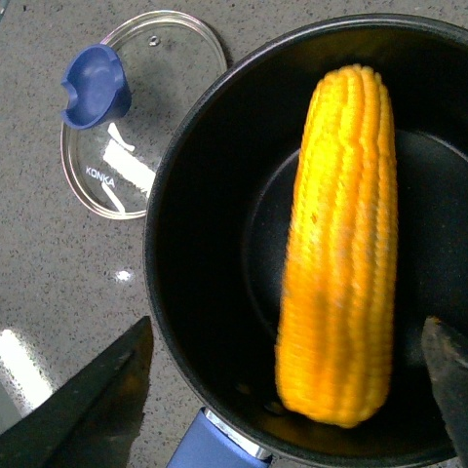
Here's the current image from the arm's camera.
Give your best guess for how wide the corn at pixel [340, 245] is. Answer in cm. 4.9 cm
The length of the corn at pixel [340, 245] is what? Answer in cm. 16.0 cm
